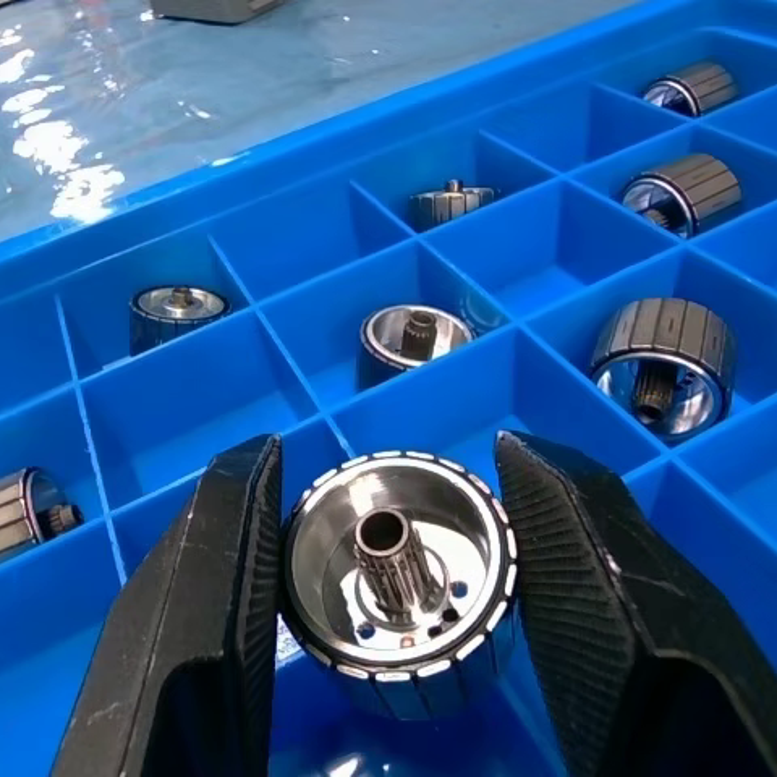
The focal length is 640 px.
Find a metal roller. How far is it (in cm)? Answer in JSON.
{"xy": [400, 551], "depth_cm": 8.0}
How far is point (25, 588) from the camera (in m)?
0.140
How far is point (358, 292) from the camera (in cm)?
19.5
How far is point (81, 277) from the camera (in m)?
0.204
